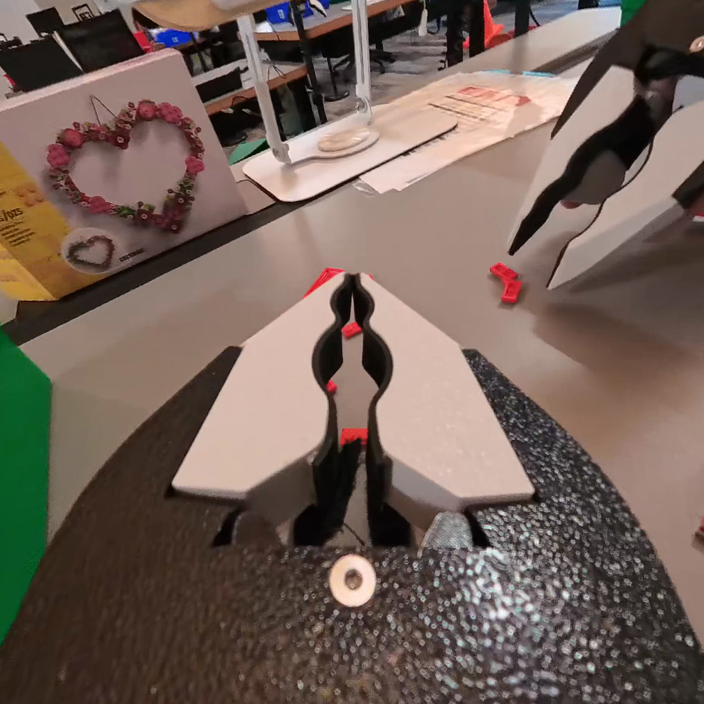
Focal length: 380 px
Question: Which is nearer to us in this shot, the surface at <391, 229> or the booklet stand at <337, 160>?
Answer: surface at <391, 229>

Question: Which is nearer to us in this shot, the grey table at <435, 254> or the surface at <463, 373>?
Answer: surface at <463, 373>

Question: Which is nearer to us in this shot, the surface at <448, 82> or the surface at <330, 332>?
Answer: surface at <330, 332>

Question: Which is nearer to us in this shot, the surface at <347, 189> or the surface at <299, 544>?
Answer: surface at <299, 544>

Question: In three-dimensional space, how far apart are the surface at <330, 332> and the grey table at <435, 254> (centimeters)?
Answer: 18.7

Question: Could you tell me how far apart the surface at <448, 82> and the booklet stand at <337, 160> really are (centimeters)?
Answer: 25.3

